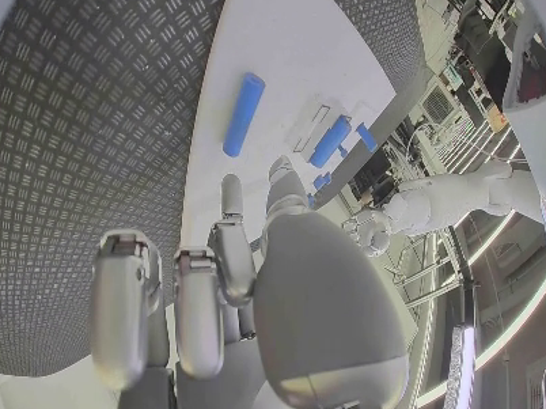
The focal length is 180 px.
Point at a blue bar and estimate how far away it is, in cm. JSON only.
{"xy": [251, 87], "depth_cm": 9.6}
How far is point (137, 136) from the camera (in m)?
0.087
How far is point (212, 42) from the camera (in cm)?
7.5
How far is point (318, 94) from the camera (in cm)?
15.7
